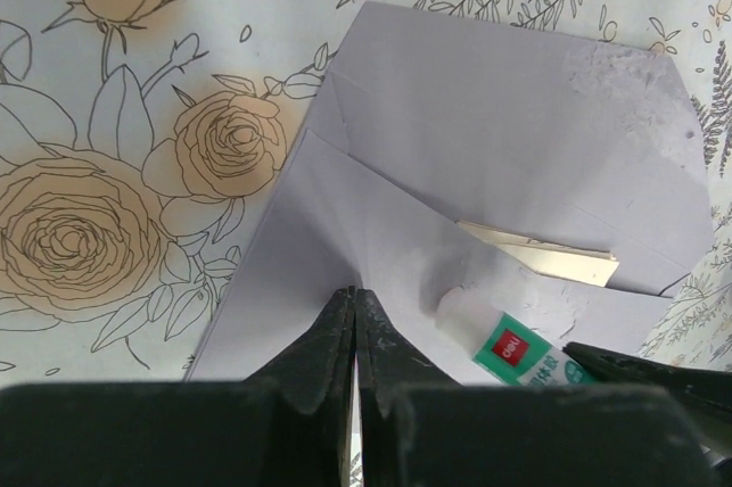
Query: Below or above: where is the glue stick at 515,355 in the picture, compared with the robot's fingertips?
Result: below
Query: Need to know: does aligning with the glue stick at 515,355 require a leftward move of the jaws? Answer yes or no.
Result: no
